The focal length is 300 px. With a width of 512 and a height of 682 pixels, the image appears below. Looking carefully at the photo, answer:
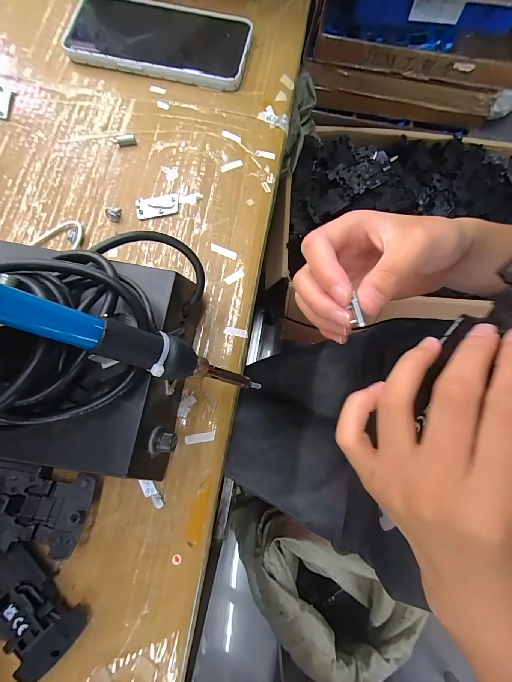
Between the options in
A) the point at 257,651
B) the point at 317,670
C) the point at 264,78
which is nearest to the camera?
the point at 264,78

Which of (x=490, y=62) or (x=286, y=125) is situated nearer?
(x=286, y=125)

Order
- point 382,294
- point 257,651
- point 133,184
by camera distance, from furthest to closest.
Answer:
point 257,651
point 133,184
point 382,294

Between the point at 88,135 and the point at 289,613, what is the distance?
820 mm

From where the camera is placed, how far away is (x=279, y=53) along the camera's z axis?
289 mm

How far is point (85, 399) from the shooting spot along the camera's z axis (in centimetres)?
15.7

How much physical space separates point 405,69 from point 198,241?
77.3cm

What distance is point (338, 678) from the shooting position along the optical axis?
0.58 meters

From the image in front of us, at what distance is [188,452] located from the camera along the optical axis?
0.684 feet

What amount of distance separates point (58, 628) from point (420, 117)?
3.534 ft

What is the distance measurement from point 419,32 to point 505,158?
36.5 cm

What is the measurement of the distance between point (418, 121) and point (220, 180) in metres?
0.80

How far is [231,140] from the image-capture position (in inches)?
10.49

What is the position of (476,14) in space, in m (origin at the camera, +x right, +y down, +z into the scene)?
(0.452, -0.669, 0.609)

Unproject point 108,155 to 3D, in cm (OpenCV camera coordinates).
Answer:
(-12.8, -16.2, 25.9)

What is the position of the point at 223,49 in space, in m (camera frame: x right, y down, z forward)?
(-0.035, -0.309, 0.314)

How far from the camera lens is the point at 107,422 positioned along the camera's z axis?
6.41 inches

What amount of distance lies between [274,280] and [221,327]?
473 millimetres

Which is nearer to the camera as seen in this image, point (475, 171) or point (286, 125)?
point (286, 125)

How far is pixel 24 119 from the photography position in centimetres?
26.9

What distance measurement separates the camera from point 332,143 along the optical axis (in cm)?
74.3

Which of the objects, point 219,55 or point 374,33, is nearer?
point 219,55

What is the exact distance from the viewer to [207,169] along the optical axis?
0.26 metres
